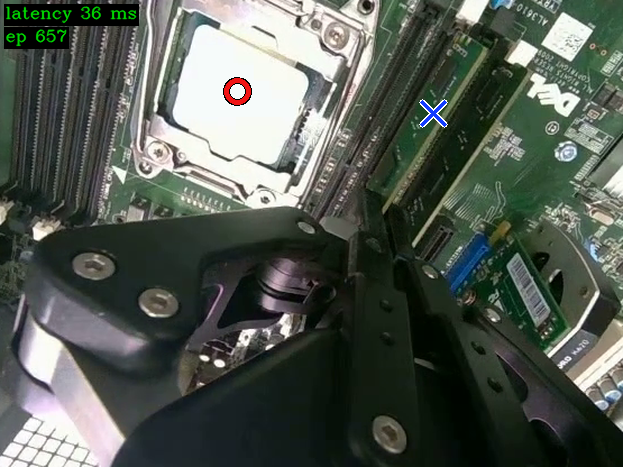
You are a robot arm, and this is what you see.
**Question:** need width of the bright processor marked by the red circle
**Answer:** 4.4 centimeters

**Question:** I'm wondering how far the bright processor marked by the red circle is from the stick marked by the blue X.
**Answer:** 7.1 centimeters

